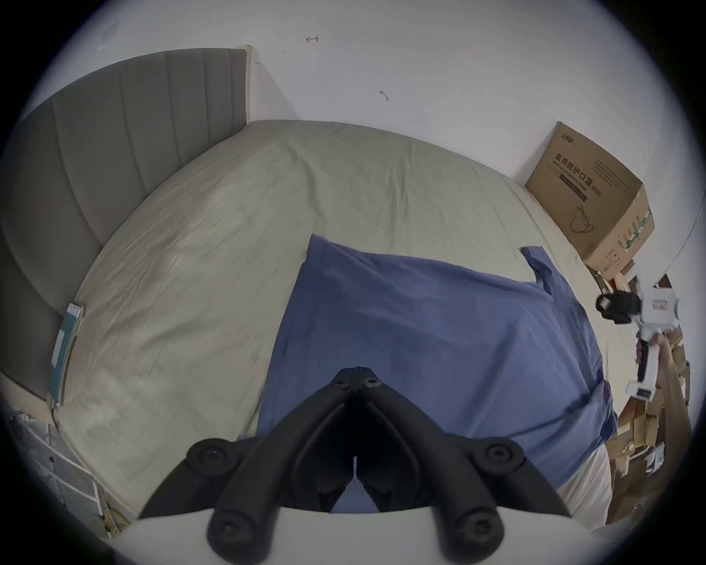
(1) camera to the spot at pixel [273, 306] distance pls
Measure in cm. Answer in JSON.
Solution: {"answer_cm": 21.0}
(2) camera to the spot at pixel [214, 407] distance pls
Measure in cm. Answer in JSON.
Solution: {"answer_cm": 13.8}
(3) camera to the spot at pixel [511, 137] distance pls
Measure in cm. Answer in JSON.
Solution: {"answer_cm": 67.6}
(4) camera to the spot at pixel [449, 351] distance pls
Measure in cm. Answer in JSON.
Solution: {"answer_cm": 20.2}
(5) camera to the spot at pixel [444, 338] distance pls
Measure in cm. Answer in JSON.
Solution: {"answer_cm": 21.0}
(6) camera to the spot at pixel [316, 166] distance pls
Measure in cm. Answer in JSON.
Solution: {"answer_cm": 41.3}
